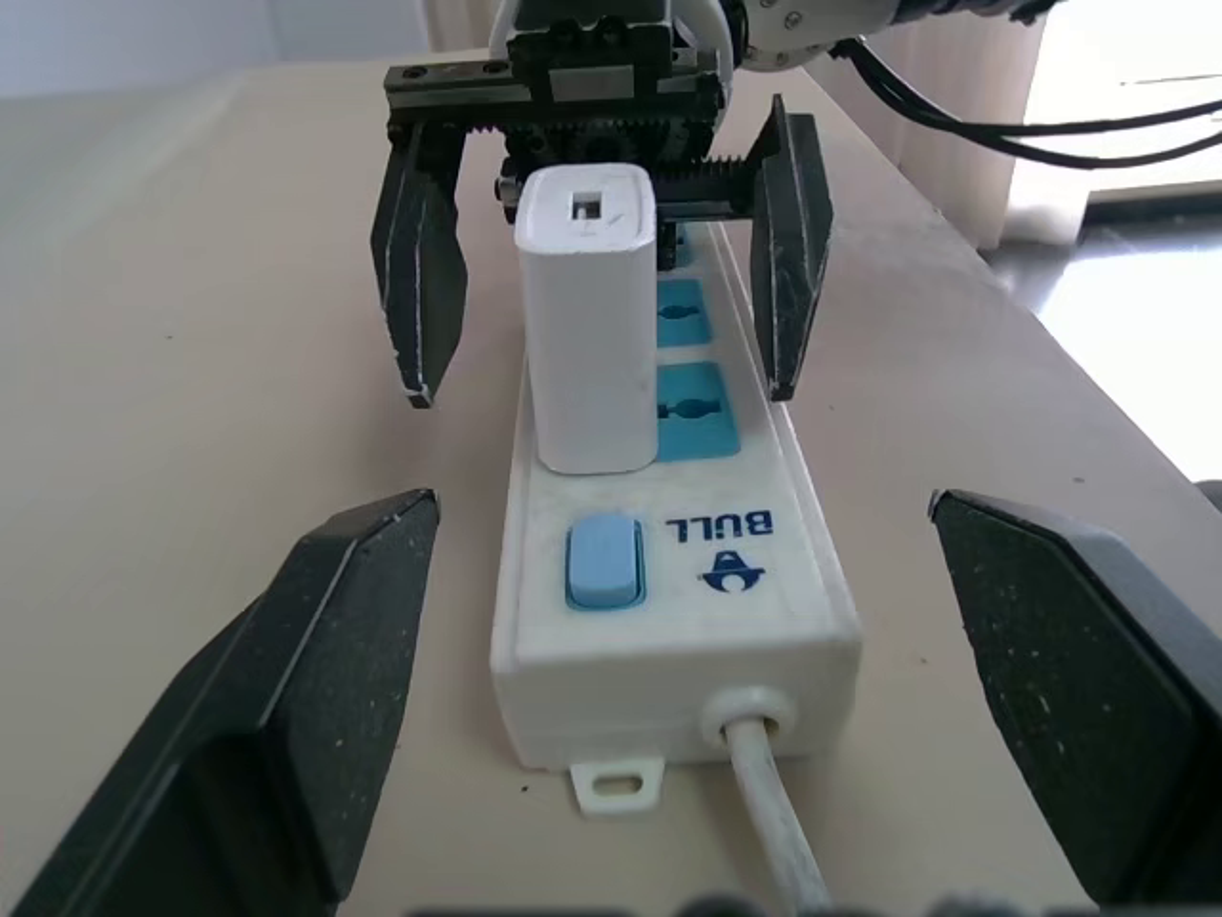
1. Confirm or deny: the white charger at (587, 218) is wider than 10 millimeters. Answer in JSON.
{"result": true}
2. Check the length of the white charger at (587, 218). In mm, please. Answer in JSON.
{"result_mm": 57}
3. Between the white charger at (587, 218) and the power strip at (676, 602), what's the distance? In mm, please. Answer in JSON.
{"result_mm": 66}
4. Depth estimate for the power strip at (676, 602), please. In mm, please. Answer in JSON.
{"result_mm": 122}
